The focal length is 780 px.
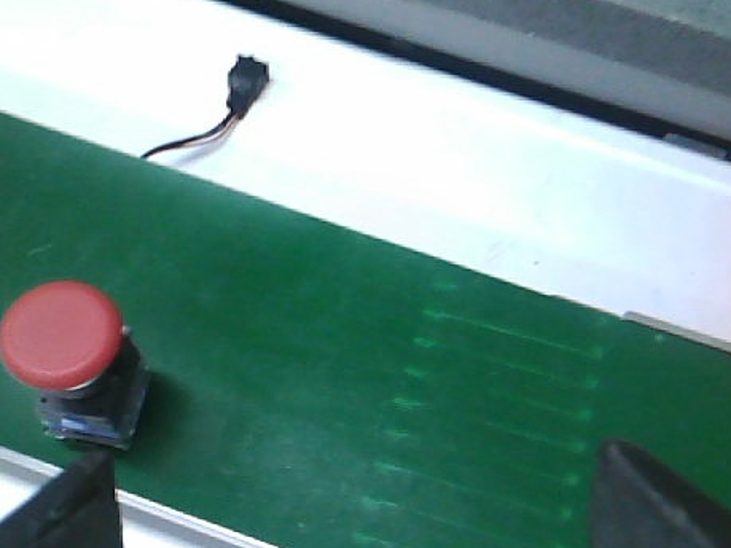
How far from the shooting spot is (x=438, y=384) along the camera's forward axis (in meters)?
0.334

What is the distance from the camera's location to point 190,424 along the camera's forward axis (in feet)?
1.036

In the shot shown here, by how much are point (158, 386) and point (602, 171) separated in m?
0.301

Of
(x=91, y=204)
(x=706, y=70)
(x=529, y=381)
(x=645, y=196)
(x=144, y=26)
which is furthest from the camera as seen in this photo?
(x=144, y=26)

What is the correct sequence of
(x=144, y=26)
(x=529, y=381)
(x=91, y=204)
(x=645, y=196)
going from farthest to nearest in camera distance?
(x=144, y=26)
(x=645, y=196)
(x=91, y=204)
(x=529, y=381)

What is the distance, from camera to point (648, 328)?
1.163 ft

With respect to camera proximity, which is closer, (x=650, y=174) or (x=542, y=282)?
(x=542, y=282)

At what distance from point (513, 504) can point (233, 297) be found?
14.6 centimetres

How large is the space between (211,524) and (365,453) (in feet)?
0.218

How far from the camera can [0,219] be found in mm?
353

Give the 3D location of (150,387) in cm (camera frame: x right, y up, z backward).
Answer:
(-8.9, -4.7, -32.1)

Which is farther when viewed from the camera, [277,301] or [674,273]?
[674,273]

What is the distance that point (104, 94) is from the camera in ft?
1.567

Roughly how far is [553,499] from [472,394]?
5.3 cm

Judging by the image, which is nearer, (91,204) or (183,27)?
(91,204)

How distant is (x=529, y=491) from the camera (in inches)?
12.43

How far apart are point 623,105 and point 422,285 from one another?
0.227 metres

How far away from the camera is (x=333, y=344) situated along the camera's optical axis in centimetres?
33.8

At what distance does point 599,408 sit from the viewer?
335 millimetres

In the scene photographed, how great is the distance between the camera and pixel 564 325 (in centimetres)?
35.2

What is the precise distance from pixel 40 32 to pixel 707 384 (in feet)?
1.425

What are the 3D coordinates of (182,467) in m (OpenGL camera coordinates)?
(-0.072, -0.076, -0.307)

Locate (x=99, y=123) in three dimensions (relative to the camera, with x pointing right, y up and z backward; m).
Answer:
(-0.158, 0.089, -0.467)
